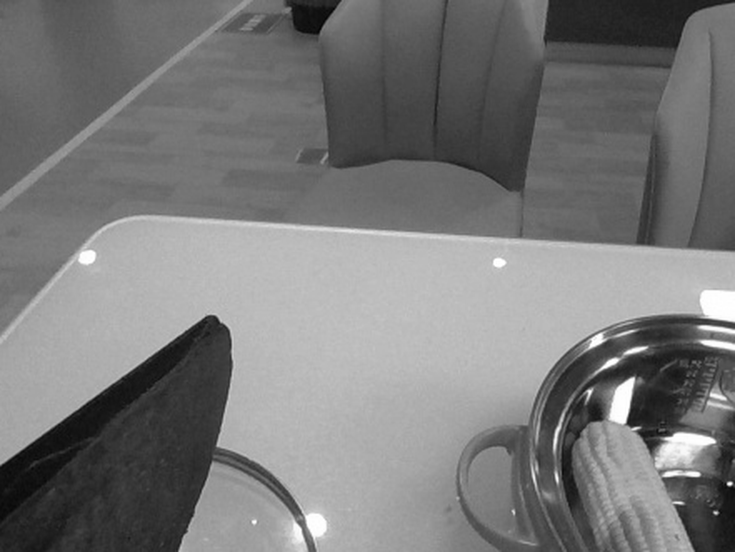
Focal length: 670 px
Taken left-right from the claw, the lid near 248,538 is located 13.7 centimeters left.
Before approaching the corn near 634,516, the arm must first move 9.2 centimeters right and 24.2 centimeters down.
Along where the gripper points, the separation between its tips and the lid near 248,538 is 19.7 centimeters.
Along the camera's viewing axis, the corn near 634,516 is 34.5 centimeters out.
